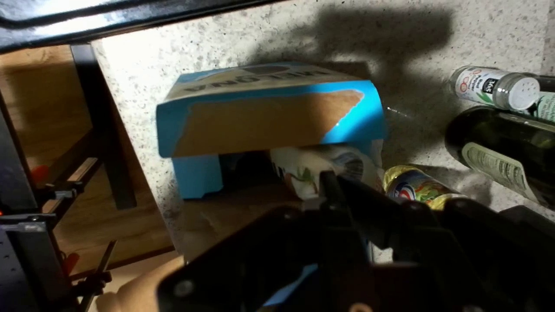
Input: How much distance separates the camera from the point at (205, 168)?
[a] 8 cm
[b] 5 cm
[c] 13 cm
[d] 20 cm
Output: d
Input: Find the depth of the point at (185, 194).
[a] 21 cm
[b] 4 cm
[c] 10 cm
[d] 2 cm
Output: a
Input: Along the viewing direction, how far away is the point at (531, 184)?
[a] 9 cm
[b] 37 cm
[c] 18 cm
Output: b
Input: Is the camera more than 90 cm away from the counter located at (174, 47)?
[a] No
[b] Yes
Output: a
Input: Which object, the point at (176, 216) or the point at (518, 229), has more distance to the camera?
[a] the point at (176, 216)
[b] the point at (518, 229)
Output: a
